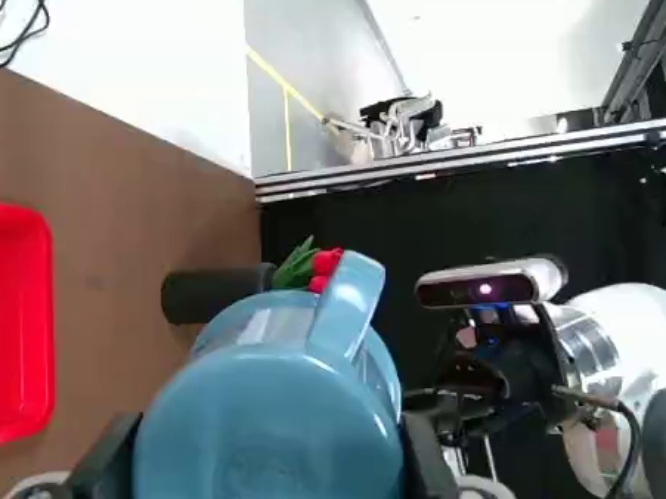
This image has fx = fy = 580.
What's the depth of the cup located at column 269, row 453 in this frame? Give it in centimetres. 13.1 cm
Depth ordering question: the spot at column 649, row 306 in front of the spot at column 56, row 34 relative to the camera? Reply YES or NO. YES
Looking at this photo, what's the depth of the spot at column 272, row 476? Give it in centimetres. 13.1 cm
